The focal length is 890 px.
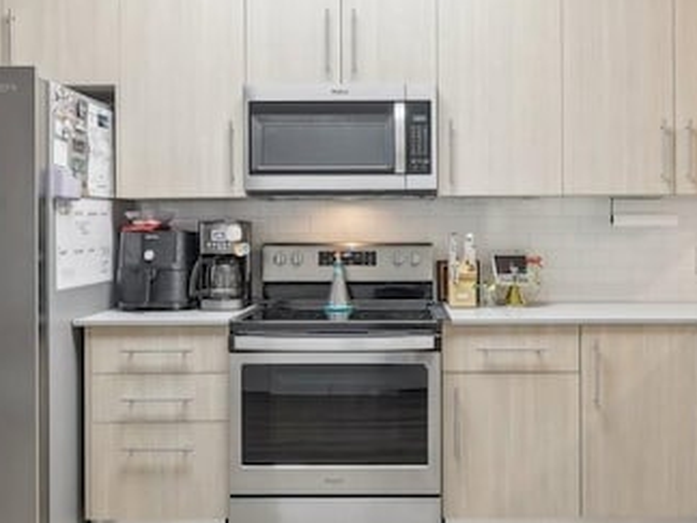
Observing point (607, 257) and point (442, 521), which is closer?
point (442, 521)

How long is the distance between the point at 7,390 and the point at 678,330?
87.7 inches

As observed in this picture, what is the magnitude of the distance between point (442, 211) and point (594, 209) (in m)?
0.65

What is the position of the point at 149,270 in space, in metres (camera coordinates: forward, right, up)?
(3.41, -0.75, -0.03)

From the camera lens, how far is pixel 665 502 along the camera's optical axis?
9.97 feet

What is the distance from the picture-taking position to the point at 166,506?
3.13 meters

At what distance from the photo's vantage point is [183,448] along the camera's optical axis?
313cm

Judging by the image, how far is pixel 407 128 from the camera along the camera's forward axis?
330 cm

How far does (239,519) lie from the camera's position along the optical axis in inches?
121

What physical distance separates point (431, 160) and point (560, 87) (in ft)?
1.86

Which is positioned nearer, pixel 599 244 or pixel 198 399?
pixel 198 399

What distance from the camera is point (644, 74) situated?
3271 millimetres

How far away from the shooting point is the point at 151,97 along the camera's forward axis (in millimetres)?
3401

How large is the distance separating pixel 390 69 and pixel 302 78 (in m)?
0.34

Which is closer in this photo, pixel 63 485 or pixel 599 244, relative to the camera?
pixel 63 485

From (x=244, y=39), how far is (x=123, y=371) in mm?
1300

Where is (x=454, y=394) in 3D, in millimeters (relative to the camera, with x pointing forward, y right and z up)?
(3070, 372, -461)

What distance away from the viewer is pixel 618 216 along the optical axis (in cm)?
363

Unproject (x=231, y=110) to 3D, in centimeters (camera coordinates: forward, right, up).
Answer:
(339, -44, 57)

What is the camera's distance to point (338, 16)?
3.35 meters

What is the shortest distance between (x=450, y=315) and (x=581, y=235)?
2.76 ft
